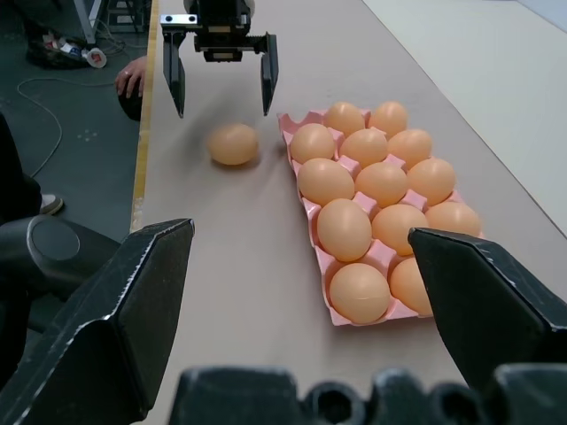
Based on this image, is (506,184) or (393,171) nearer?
(393,171)

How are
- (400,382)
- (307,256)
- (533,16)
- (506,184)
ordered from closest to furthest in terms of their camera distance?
1. (400,382)
2. (307,256)
3. (506,184)
4. (533,16)

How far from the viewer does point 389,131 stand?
35.4cm

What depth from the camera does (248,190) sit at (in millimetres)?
323

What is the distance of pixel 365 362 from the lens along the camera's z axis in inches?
9.03

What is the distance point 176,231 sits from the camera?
85 mm

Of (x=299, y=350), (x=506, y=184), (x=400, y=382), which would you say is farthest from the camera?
(x=506, y=184)

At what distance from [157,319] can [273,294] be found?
0.625 ft

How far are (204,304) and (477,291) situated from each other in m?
0.203

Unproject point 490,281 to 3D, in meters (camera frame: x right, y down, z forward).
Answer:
(0.041, 0.014, 0.068)

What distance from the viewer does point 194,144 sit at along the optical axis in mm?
358

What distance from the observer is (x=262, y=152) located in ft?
1.180

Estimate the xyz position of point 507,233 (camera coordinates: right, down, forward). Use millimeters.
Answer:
(207, 21, 317)

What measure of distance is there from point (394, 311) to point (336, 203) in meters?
0.085

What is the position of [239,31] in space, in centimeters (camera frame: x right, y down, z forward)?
(-3.6, -16.2, 31.5)

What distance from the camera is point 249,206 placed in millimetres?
310

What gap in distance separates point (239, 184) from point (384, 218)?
13.5 cm

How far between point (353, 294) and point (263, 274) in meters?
0.077

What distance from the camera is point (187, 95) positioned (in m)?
0.415

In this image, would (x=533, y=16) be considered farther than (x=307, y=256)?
Yes

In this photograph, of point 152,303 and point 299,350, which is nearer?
point 152,303

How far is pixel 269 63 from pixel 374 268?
8.10 inches

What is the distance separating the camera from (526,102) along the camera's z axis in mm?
483
